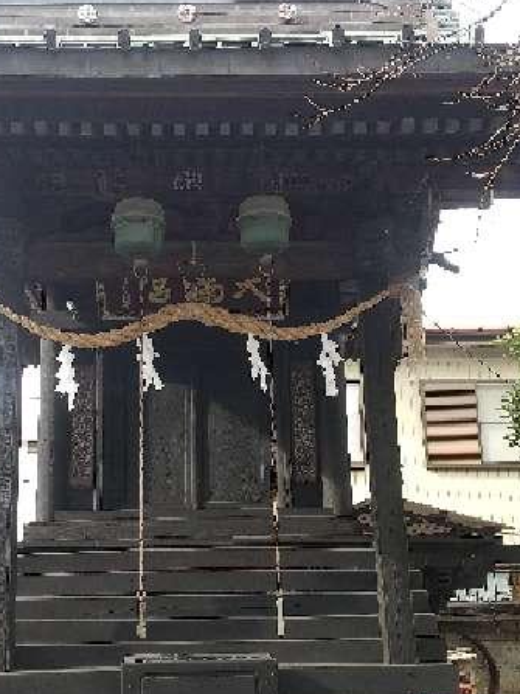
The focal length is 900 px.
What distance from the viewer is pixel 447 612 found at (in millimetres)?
17492

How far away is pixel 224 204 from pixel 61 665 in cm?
422

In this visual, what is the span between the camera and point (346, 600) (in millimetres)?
7728

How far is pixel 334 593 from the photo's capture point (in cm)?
774

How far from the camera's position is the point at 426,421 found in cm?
2502

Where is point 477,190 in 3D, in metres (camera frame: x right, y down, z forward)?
(2.03, -1.48, 8.66)

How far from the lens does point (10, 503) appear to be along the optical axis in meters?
7.13

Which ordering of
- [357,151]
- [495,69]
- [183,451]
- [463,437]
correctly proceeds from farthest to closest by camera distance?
[463,437] > [183,451] > [357,151] > [495,69]

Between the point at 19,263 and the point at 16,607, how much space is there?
2908 mm

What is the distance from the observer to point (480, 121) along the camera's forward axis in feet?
24.6

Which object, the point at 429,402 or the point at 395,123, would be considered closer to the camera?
the point at 395,123

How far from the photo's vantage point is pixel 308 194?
8.22 meters

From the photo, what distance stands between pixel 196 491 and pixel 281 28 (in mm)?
8225

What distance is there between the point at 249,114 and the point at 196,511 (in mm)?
3927

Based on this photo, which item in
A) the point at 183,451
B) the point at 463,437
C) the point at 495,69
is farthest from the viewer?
the point at 463,437

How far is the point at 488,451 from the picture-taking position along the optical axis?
2502cm

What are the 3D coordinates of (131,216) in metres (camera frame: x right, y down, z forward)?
(-1.08, -1.09, 7.53)

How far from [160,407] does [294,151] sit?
3184 millimetres

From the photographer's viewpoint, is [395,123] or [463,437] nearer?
[395,123]

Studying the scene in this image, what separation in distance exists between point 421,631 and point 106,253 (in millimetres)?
4148

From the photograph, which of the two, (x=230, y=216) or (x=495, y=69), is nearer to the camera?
(x=495, y=69)

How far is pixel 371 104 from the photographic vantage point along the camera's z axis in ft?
23.7

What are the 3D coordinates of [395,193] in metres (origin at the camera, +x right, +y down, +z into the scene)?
(1.19, -1.37, 8.14)
